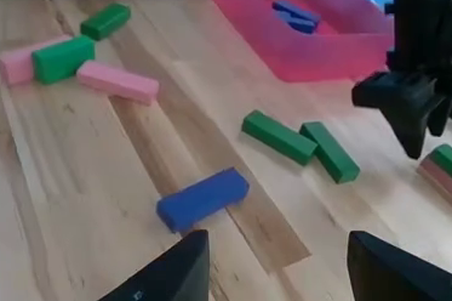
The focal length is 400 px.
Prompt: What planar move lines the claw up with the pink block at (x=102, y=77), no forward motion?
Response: That's 15.6 cm to the left and 1.4 cm up.

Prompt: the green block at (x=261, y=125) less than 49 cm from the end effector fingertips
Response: Yes.

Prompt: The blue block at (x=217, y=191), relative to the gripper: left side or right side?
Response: From what I can see, left.

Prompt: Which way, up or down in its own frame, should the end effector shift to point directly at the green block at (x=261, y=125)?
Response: For pointing at the green block at (x=261, y=125), the required vertical shift in the end effector's frame is down.

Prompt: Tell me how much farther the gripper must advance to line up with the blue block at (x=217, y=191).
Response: About 19.5 cm along the axis.

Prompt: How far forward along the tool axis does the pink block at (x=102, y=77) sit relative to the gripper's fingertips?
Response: 29.3 cm along the approach axis.

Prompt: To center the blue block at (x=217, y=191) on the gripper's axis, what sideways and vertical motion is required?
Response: To center the blue block at (x=217, y=191) on the tool axis, the gripper moves 3.9 cm to the left and 6.4 cm down.

